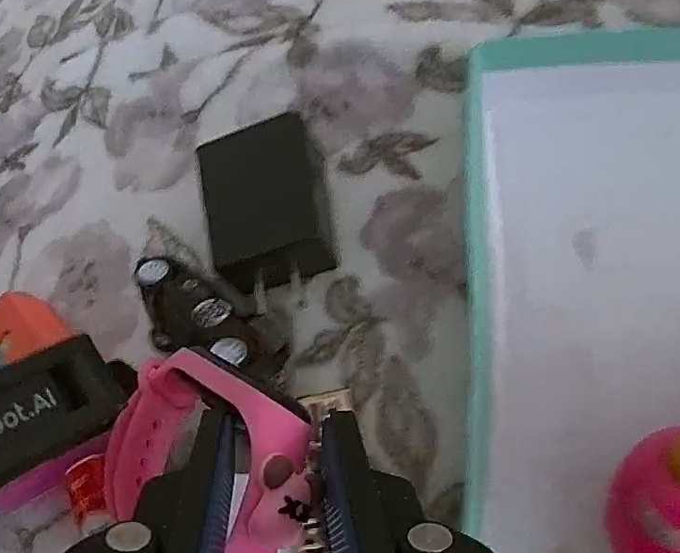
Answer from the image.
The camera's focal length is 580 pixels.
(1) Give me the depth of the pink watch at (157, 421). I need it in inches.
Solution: 5.6 inches
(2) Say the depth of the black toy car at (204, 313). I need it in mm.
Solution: 173 millimetres
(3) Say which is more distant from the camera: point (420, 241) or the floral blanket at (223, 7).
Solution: the floral blanket at (223, 7)
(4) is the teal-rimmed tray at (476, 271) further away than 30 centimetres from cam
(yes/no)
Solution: no
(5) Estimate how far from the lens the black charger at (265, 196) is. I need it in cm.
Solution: 18.9 centimetres
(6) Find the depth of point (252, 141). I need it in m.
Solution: 0.198 metres
